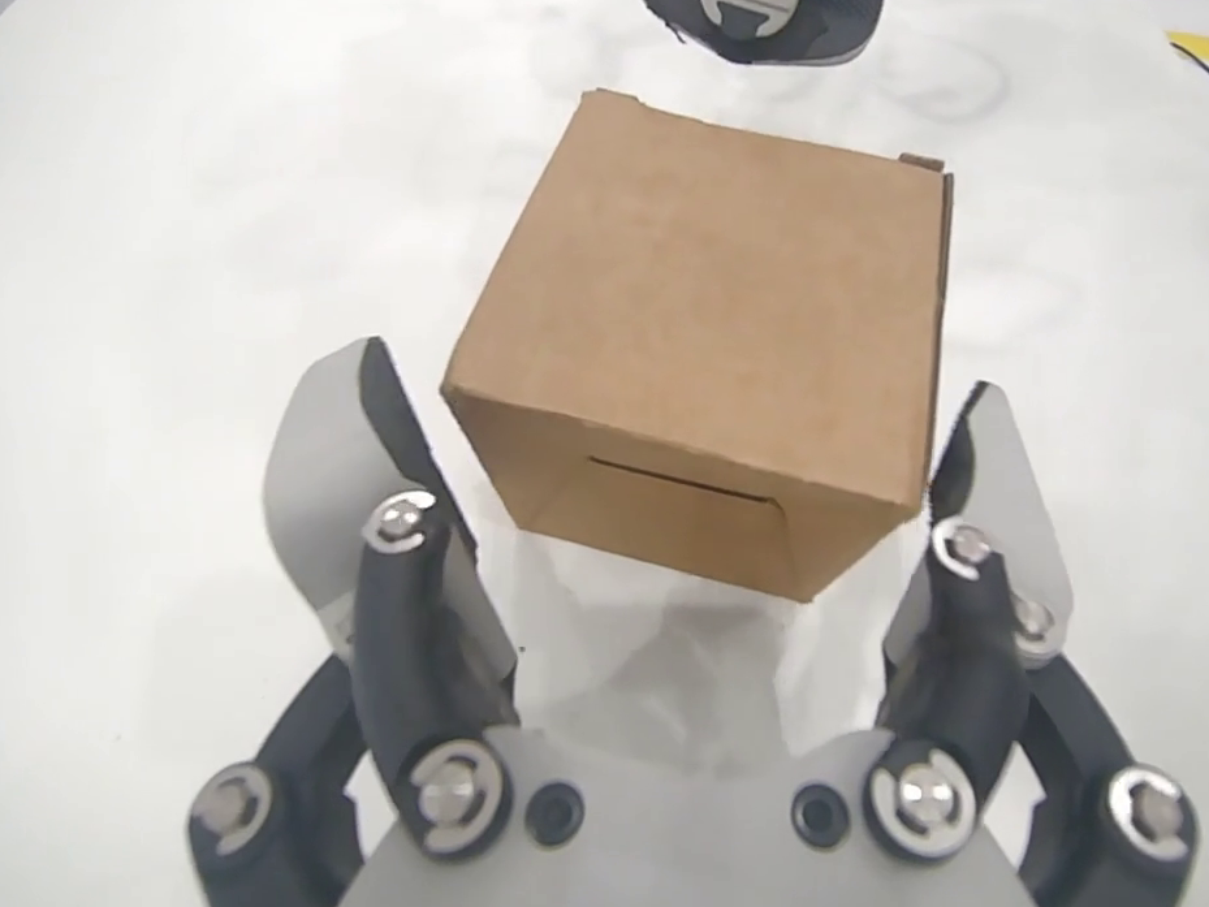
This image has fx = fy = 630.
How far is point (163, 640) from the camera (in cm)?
14.3
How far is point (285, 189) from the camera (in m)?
0.22
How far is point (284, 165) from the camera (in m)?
0.23
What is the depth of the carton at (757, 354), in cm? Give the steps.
True size ~ 7.7 cm
Edge pixels: (485, 284), (935, 400)
Apparent size = sqrt((935 - 485)**2 + (400 - 284)**2) = 465 px
Depth = focal length * true size / apparent size = 630 * 7.7 / 465 = 10.4 cm
